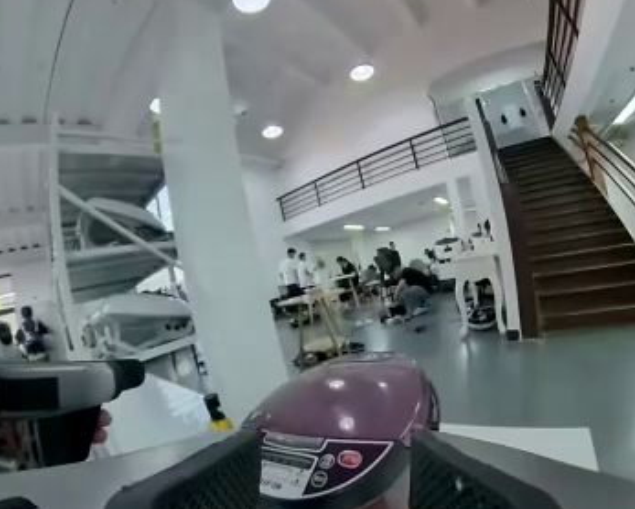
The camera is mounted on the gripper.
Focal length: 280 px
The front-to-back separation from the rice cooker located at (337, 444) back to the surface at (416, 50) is 5.73m.
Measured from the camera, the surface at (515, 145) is 5.09m away.
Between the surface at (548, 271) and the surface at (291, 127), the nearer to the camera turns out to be the surface at (548, 271).
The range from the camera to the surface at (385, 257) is 5.68m.
